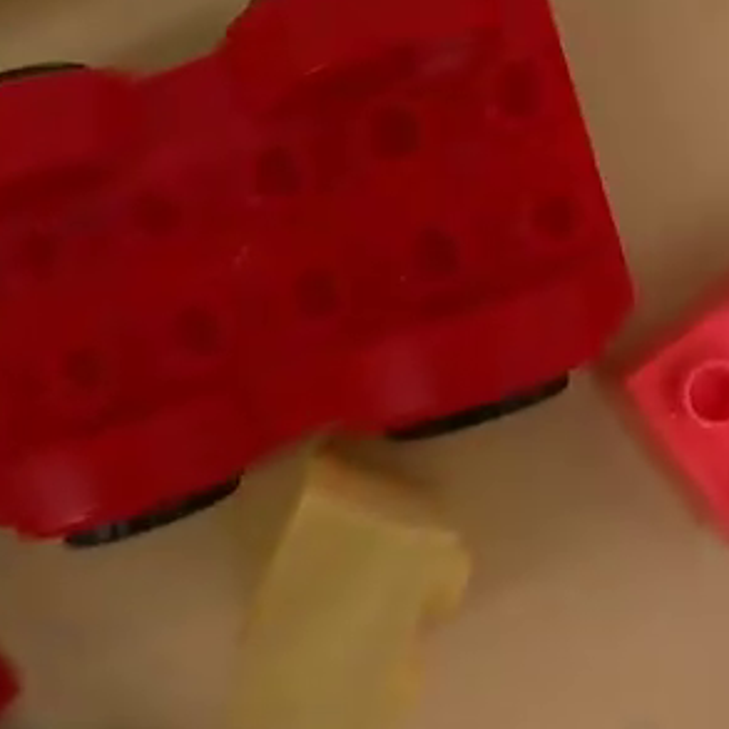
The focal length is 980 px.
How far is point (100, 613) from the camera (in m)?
0.16
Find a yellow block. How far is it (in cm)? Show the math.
Location: (364, 571)
Opposite edges: (257, 596), (417, 660)
Apparent size = sqrt((417 - 257)^2 + (660 - 596)^2) = 172 px
Actual size: about 2.6 cm
Distance = focal length * actual size / apparent size = 980 * 2.6 / 172 = 14.8 cm
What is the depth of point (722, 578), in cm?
15.6
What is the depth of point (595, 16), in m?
0.15
